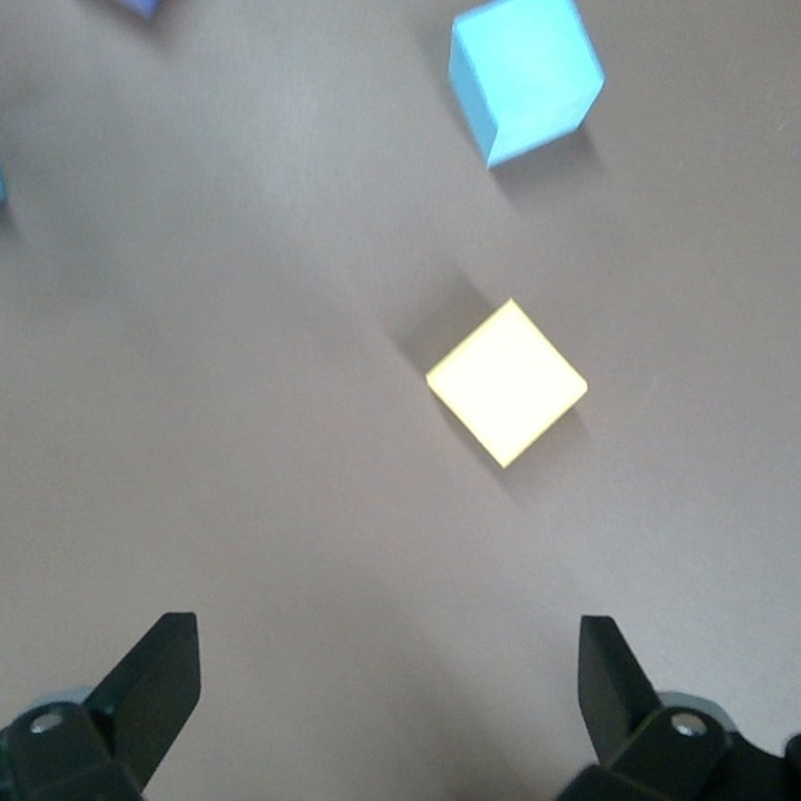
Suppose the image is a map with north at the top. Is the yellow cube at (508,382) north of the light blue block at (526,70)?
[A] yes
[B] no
B
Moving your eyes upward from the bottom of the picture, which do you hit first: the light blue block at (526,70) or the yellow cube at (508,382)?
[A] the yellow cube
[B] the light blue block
A
